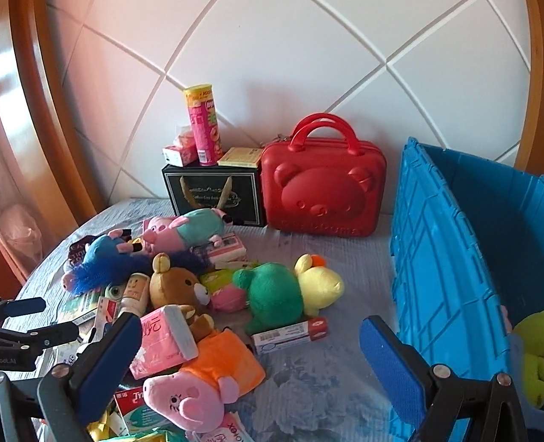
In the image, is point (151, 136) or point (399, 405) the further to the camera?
point (151, 136)

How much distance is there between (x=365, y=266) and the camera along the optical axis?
1.937 feet

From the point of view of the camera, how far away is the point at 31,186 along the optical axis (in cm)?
82.4

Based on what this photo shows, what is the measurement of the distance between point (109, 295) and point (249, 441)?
389mm

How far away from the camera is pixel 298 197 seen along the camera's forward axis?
23.33 inches

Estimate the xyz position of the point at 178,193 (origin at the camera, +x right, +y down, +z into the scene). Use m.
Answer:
(-0.262, -0.080, 0.708)

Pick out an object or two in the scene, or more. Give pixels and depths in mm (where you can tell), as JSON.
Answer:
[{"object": "red bear-faced case", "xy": [321, 190], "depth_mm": 570}, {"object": "blue crate", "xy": [440, 272], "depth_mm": 243}, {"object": "pink tissue pack", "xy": [163, 335], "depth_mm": 323}, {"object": "yellow-green plush", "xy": [537, 348]}, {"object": "orange dress", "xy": [234, 361], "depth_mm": 351}, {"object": "brown bear", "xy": [176, 284], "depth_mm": 432}]

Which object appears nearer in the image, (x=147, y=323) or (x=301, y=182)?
(x=147, y=323)

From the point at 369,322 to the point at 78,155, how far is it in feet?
3.503

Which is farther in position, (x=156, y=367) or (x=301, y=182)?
(x=301, y=182)

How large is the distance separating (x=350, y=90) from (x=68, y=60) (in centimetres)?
96.2

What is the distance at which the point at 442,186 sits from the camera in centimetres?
29.2

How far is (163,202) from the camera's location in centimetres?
88.1

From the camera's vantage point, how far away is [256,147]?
735 mm

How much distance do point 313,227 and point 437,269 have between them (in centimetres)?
41.3

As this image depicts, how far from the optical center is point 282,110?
65.3 cm

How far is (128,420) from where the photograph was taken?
0.250 metres

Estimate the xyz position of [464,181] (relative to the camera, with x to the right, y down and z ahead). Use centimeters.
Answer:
(41.0, -9.2, 44.2)
